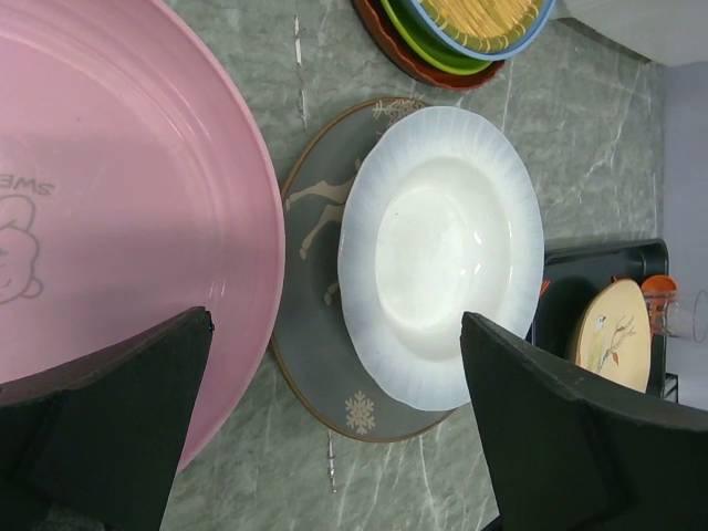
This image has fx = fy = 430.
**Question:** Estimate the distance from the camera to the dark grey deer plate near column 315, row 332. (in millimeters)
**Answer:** 243 mm

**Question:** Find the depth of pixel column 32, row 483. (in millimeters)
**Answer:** 67 mm

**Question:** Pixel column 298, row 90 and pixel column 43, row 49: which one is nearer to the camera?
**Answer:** Pixel column 43, row 49

